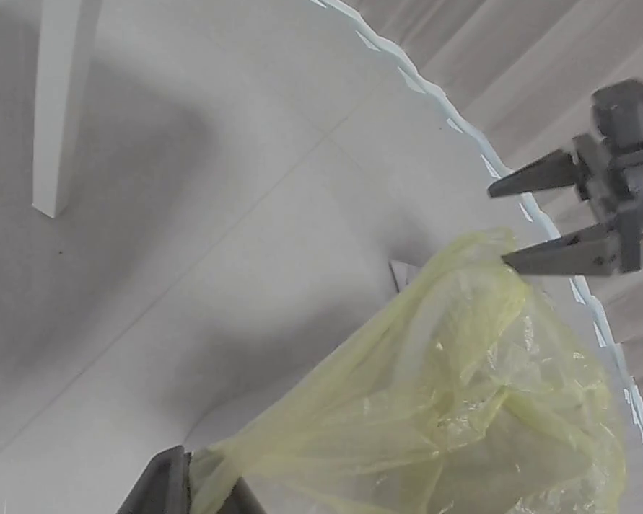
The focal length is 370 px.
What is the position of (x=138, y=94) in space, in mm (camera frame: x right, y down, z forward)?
(-227, -221, 430)

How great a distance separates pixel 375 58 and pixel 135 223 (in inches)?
38.23

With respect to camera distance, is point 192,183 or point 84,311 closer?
point 84,311

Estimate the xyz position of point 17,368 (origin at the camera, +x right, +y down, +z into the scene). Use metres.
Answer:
(-0.228, 0.090, 0.217)

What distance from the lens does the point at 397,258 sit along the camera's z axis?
1.994 feet

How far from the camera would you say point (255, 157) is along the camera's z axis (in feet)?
1.667

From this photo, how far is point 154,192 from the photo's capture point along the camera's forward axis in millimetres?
376

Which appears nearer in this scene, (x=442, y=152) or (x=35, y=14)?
(x=35, y=14)

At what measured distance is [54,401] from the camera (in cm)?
22.7

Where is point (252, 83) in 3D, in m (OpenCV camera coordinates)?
(-0.102, -0.294, 0.600)

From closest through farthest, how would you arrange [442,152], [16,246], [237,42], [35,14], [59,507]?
[59,507] < [16,246] < [35,14] < [237,42] < [442,152]

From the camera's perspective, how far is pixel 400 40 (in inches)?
45.13

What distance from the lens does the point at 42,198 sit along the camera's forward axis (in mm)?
264

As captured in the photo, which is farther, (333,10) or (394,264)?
(333,10)

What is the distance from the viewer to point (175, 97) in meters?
0.470

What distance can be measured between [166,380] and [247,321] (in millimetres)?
108

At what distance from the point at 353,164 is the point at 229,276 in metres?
0.359

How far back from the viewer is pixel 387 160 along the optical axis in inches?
29.44

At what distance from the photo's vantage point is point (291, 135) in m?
0.588

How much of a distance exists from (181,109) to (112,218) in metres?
0.216

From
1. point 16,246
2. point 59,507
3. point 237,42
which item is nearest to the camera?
point 59,507

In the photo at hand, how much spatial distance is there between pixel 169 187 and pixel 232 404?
0.800 ft

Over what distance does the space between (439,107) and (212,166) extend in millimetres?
956
